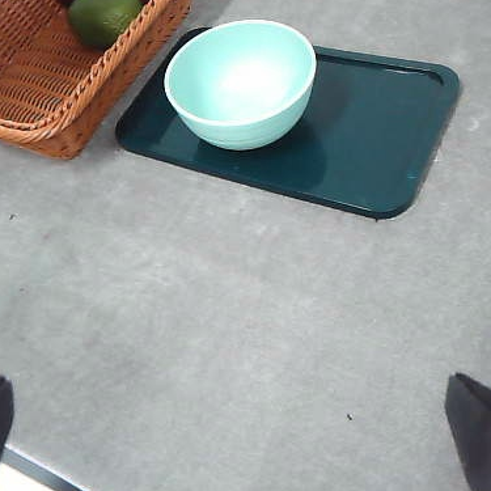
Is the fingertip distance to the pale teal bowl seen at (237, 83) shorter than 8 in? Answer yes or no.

No

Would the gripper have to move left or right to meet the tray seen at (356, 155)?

Right

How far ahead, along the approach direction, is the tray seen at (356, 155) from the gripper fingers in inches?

14 in

